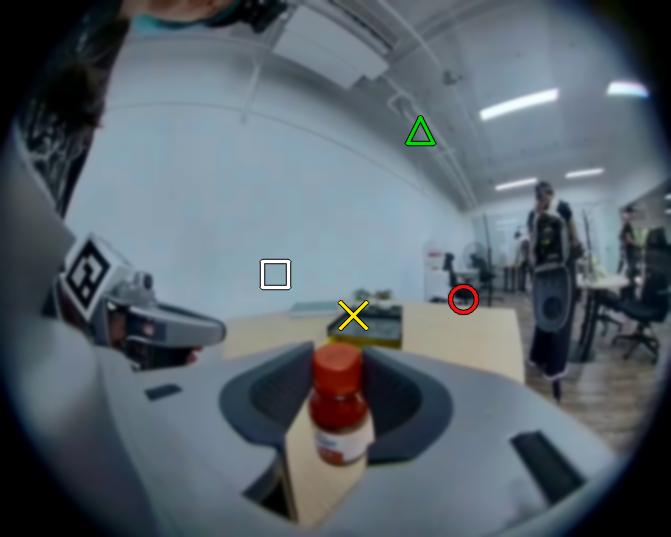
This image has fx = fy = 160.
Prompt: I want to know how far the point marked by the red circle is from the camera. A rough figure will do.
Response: 2.3 m

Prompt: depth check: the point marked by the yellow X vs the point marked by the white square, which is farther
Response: The point marked by the white square

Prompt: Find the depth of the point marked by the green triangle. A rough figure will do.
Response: 1.7 m

